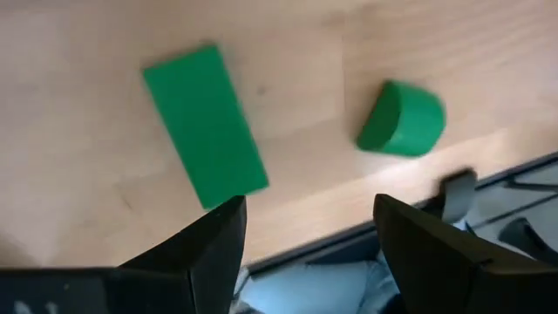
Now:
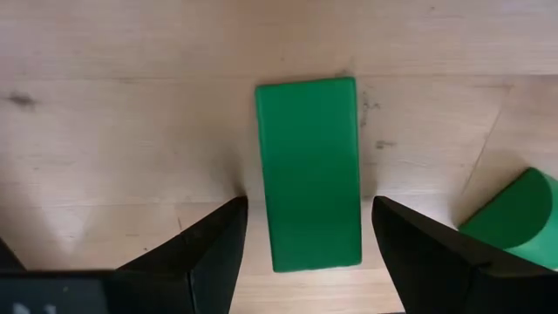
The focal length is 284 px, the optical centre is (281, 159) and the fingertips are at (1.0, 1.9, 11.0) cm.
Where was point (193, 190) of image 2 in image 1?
[123, 171]
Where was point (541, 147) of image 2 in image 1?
[390, 63]
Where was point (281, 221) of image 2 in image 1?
[195, 169]
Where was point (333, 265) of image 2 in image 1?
[247, 191]
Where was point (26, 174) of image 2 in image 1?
out of view
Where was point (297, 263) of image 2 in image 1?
[219, 195]
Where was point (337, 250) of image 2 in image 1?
[247, 179]
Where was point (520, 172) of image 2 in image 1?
[381, 84]
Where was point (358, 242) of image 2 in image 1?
[262, 169]
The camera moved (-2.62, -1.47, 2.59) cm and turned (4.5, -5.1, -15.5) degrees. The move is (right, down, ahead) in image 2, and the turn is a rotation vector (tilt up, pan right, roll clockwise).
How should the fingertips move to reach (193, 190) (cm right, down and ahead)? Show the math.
Same point in image 1: (123, 171)
Lens distortion: small
Corrected for the turn = (123, 171) rotated by (-4.5, 5.1, 15.5) degrees = (154, 155)
Parallax in x = 154 − 193 = -39 px
Pixels from centre = 154 − 281 = -127 px
Depth = (focal length × move right − pixels from centre × move ahead) ÷ parallax = (284 × (-2.62) − (-127) × 2.59) ÷ (-39) = (-744.08 − (-328.93)) ÷ (-39) = -415.15 ÷ (-39) = 10.6 cm
Right of the camera = (x − centre x) × depth ÷ focal length = (193 − 281) × 10.6 ÷ 284 = -3.3 cm
Down from the camera = (y − centre y) × depth ÷ focal length = (190 − 159) × 10.6 ÷ 284 = 1.2 cm
Offset = (right, down, depth) − fingertips = (-3.3, 1.2, 10.6) − (1.0, 1.9, 11.0) = (-4.3, -0.7, -0.4) cm
Between the fingers? maybe
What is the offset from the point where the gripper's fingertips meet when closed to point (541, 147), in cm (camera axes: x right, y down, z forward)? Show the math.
Same point in image 1: (390, 63)
Lens distortion: small
Corrected for the turn = (390, 63) rotated by (-4.5, 5.1, 15.5) degrees = (437, 120)
Parallax in x = 437 − 541 = -104 px
Pixels from centre = 437 − 281 = 156 px
Depth = (focal length × move right − pixels from centre × move ahead) ÷ parallax = (284 × (-2.62) − 156 × 2.59) ÷ (-104) = (-744.08 − 404.04) ÷ (-104) = -1148.12 ÷ (-104) = 11.0 cm
Right of the camera ≈ 10.3 cm
Down from the camera ≈ -0.5 cm
Offset = (right, down, depth) − fingertips = (10.3, -0.5, 11.0) − (1.0, 1.9, 11.0) = (9.3, -2.4, 0.0) cm
Between the fingers? no
